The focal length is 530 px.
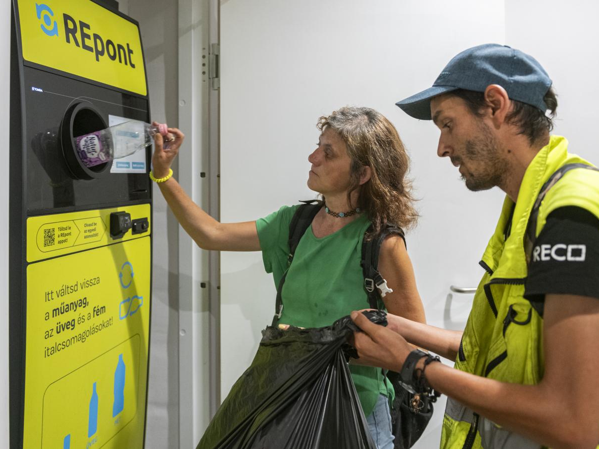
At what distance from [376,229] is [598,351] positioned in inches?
27.5

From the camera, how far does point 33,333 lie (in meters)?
1.08

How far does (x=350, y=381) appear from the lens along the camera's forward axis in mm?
1105

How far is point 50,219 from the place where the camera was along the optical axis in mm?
1113

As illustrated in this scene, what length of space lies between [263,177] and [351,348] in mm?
884

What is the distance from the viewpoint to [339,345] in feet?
3.65

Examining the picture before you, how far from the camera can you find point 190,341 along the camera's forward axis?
1959 mm

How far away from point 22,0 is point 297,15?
988 millimetres

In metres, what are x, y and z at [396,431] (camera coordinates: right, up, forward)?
(0.25, -0.54, 1.39)

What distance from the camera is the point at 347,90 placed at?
6.09ft

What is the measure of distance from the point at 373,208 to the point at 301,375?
0.52m

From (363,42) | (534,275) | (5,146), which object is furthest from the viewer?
(363,42)

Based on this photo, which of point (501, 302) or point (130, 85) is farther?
point (130, 85)

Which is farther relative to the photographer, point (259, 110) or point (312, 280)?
point (259, 110)

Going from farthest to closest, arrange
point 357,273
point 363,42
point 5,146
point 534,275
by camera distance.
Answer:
1. point 363,42
2. point 357,273
3. point 5,146
4. point 534,275

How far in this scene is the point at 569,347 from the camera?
2.49 ft

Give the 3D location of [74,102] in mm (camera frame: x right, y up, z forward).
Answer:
(-513, 280, 1191)

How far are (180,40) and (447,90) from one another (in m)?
1.20

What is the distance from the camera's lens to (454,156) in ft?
3.38

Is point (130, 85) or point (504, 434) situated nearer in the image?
point (504, 434)

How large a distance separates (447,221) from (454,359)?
2.66 ft

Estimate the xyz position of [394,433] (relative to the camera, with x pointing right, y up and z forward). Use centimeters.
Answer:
(25, -54, 139)

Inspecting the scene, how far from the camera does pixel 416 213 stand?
153cm
